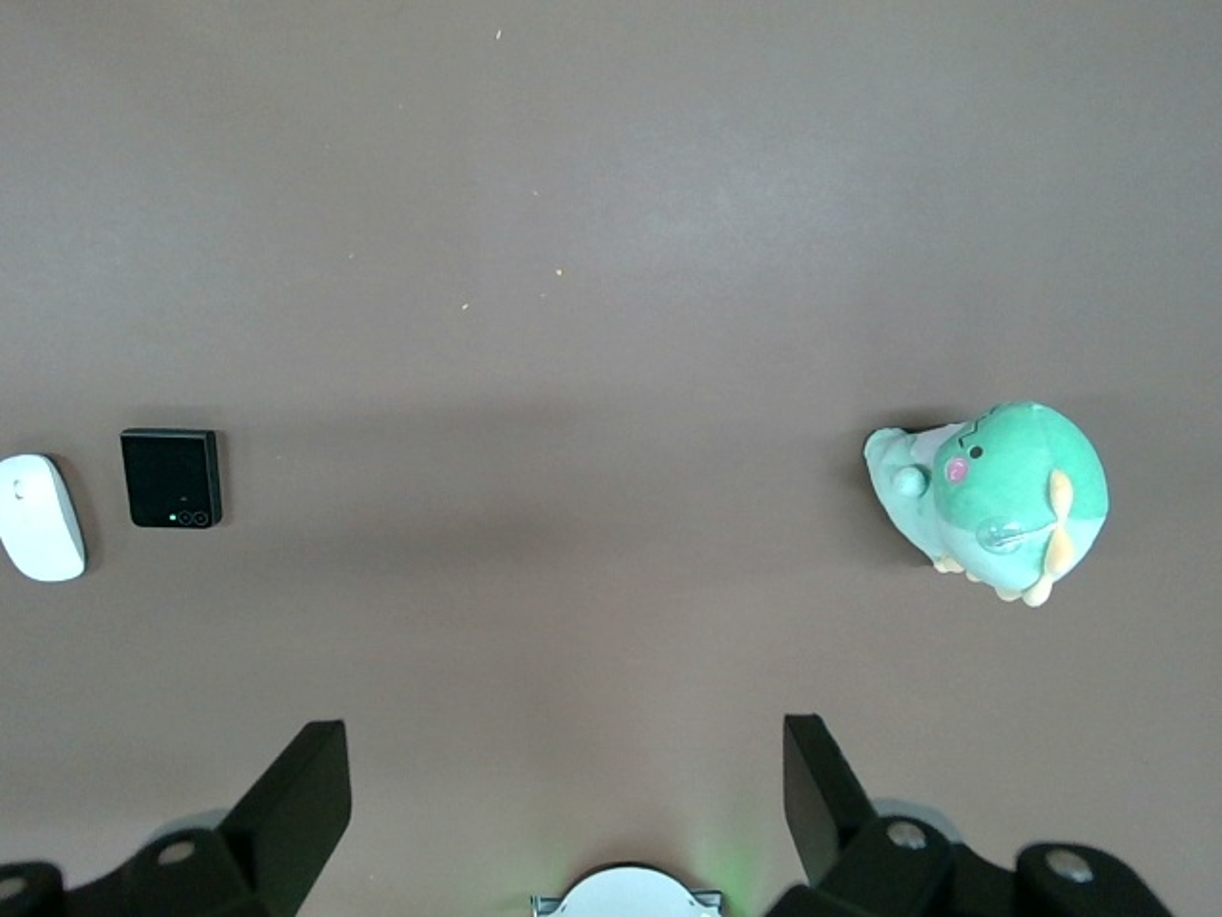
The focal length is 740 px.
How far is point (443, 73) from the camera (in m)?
0.556
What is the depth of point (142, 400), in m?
0.614
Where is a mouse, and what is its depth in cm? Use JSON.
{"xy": [41, 516], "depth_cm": 61.5}
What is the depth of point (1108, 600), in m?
0.651
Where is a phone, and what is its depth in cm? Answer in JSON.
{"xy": [172, 476], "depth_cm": 61.2}
